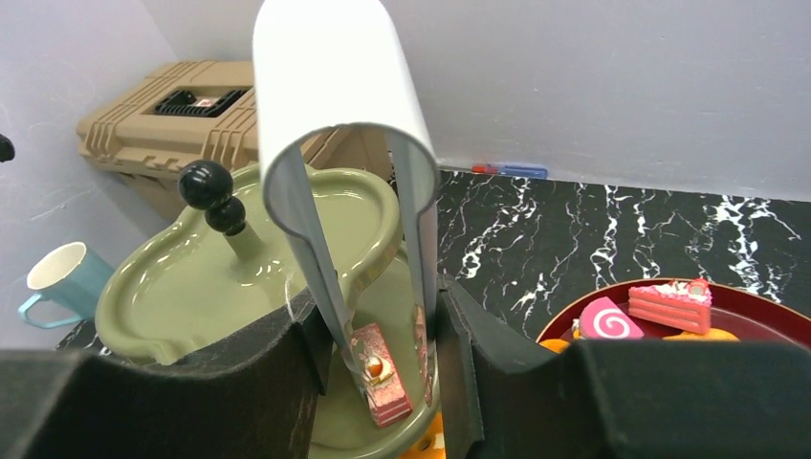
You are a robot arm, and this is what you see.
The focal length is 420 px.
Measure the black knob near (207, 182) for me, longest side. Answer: 4.7 centimetres
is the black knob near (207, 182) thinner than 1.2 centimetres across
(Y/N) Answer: N
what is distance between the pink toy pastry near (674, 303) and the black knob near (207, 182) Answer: 42.3 centimetres
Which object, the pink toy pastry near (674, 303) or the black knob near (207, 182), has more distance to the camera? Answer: the pink toy pastry
